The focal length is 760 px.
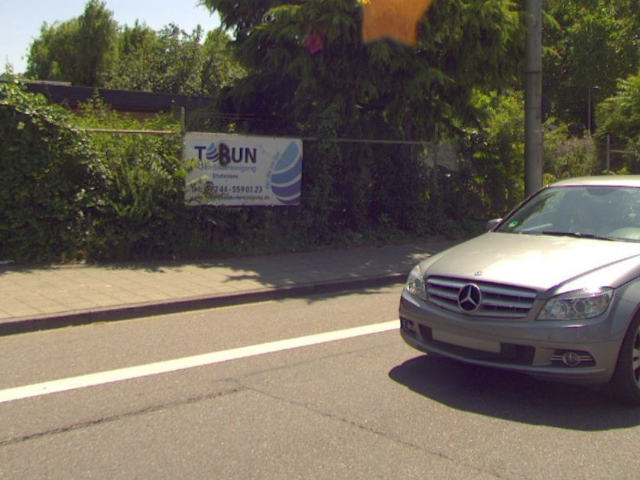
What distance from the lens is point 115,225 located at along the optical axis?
34.0 ft

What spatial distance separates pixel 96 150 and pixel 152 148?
2.63 feet

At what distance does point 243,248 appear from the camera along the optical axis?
11.1 m

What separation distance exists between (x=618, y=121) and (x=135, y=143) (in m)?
15.1

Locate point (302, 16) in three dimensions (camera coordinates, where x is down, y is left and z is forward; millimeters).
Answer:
(-3424, 288, 11821)

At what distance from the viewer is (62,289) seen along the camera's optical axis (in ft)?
27.5

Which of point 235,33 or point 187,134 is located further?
point 235,33

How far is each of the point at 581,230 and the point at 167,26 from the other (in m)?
39.5

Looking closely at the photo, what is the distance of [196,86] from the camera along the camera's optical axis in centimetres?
3915

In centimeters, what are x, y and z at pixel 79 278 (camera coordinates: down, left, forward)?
(44, 288, 899)

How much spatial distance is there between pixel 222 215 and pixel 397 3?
446cm

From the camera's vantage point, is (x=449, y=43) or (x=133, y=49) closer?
(x=449, y=43)

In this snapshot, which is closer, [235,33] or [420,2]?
[420,2]

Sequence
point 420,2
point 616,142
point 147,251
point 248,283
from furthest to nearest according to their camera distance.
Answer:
point 616,142
point 420,2
point 147,251
point 248,283

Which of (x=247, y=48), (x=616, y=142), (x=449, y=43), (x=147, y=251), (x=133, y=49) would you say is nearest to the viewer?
(x=147, y=251)

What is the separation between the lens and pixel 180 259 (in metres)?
10.4

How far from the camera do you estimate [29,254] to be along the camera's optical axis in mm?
9893

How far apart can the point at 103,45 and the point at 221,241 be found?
3673 cm

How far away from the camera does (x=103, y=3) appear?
43.7 metres

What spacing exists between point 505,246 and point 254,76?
851 centimetres

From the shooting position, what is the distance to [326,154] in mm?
11977

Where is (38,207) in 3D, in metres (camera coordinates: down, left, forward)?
(-0.42, 3.79, 10.01)

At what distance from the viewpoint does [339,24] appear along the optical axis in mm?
12175
